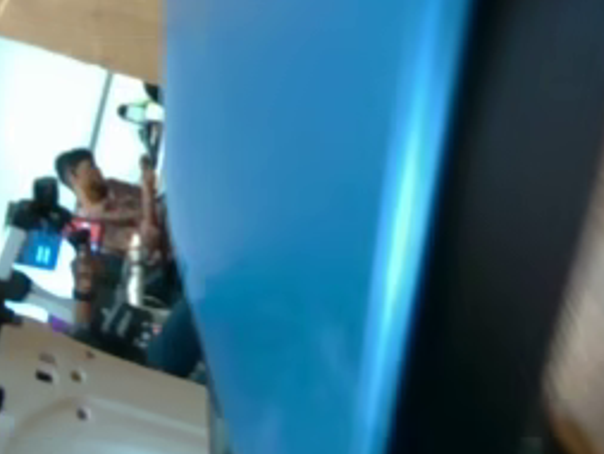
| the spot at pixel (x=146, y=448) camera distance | 34.1cm. |
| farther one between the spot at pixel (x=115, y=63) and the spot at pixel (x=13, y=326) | The spot at pixel (x=115, y=63). |
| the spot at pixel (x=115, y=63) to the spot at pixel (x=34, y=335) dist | 53.4cm. |
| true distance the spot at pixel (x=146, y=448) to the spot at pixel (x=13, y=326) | 8.2cm. |
